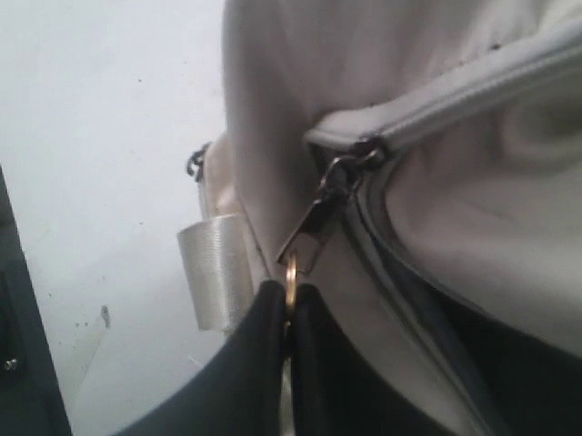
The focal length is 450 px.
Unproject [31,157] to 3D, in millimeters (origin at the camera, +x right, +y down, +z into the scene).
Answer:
(-218, -35, 382)

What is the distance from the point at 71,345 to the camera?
33.9 centimetres

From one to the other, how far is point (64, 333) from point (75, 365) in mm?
26

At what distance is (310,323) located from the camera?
9.4cm

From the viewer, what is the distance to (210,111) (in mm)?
294

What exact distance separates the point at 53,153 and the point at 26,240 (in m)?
0.077

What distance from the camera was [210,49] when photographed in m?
0.300

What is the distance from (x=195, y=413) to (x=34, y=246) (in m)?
0.365

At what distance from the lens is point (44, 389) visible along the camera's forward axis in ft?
1.113

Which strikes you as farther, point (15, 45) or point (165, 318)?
point (15, 45)

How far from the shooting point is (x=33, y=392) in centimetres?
33.7

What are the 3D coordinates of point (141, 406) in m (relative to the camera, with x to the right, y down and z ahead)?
(-0.098, 0.137, 0.297)

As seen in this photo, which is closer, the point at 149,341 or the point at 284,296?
the point at 284,296

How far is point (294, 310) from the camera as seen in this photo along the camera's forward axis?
101 millimetres

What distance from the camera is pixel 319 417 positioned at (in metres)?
0.063

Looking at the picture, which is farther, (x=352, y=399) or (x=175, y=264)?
(x=175, y=264)

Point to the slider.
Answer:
[314,232]

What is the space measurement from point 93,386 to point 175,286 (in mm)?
105
